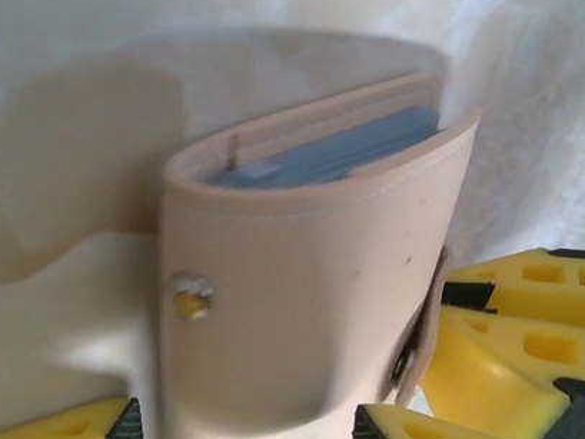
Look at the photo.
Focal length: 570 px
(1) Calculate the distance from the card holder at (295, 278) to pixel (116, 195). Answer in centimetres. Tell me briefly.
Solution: About 2.7 centimeters.
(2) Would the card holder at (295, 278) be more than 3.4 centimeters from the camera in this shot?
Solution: yes
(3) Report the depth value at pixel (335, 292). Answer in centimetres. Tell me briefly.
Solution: 8.6 centimeters from the camera.
